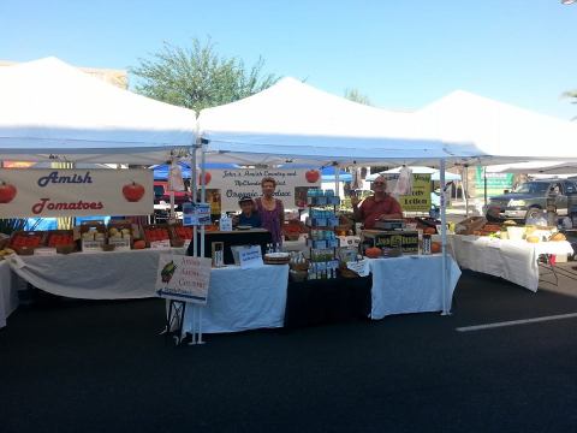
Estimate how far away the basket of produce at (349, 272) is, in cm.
548.8
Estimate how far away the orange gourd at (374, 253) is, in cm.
577.0
